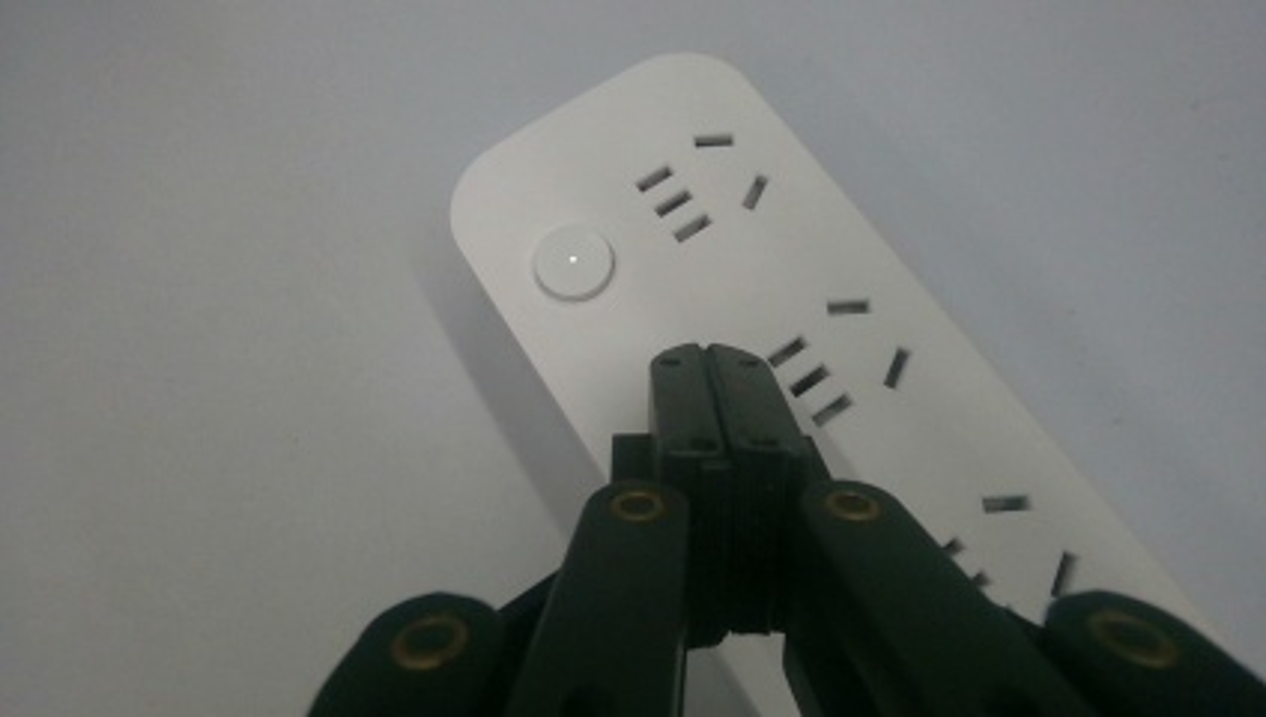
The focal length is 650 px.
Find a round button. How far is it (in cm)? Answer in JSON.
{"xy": [574, 261], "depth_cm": 11.9}
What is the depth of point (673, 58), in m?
0.13
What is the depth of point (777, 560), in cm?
7.4
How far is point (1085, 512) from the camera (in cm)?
10.5
